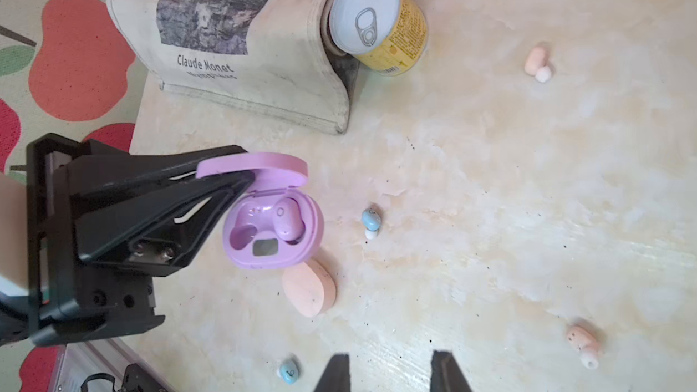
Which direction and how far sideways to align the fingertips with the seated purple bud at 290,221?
Left by 5.0 centimeters
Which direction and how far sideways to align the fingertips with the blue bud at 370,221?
Left by 1.7 centimeters
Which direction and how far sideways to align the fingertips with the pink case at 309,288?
Left by 7.8 centimeters
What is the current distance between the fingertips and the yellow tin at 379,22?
28.6 centimeters
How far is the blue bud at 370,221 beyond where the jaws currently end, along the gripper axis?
23.5 centimeters
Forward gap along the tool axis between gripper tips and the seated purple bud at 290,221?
9.5 centimeters
